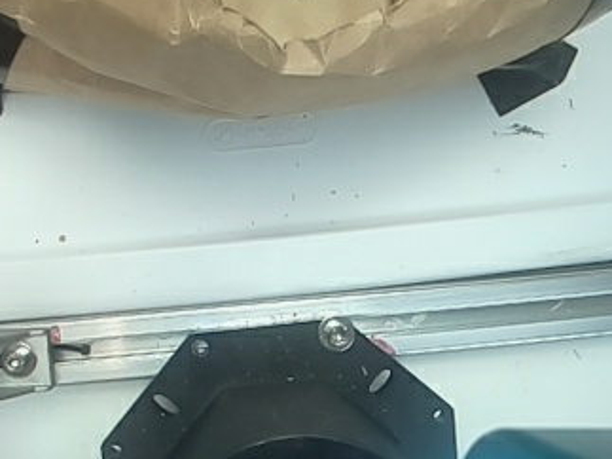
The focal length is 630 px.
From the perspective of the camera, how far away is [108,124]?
25.9cm

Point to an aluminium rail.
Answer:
(133, 344)

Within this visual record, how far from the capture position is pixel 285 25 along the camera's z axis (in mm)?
263

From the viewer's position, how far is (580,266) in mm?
285

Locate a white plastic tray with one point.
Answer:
[247,215]

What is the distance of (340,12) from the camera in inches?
10.55
